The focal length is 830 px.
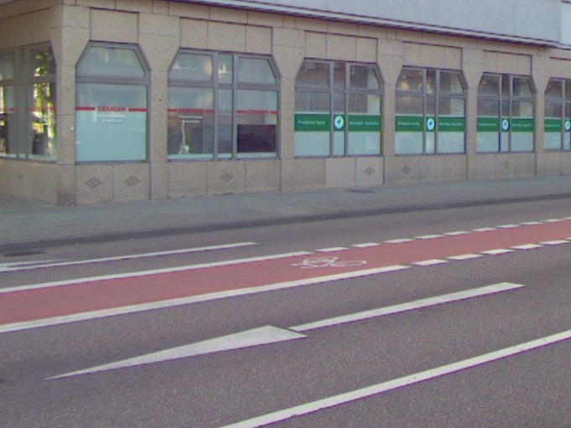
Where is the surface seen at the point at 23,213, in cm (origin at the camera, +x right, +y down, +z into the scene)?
(-445, -3, 1439)

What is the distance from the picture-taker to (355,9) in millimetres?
19596

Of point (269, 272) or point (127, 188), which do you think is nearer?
point (269, 272)

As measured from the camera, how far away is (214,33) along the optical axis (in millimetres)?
17617

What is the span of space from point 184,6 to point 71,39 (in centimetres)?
262

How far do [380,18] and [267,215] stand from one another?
765 centimetres

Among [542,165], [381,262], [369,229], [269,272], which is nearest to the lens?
[269,272]

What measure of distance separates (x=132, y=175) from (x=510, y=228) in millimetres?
7503

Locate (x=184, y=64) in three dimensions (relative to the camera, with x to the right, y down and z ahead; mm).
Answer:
(-2129, -3036, 17321)

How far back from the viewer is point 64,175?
51.7ft

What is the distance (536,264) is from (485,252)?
100cm

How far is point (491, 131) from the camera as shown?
24091 millimetres

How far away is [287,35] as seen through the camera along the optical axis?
18.8 metres

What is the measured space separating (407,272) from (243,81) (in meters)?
9.99

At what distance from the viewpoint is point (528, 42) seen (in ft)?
81.0

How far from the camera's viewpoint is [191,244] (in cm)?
1187

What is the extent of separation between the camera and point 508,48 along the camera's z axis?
24.1 m

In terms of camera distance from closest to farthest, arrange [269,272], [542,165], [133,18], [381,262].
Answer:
[269,272] → [381,262] → [133,18] → [542,165]

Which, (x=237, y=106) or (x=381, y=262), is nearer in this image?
(x=381, y=262)

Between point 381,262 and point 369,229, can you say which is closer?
point 381,262

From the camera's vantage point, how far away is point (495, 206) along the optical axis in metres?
17.2

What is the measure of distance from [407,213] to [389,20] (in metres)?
6.72

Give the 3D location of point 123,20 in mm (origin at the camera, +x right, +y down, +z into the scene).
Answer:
(-3186, -3673, 16265)
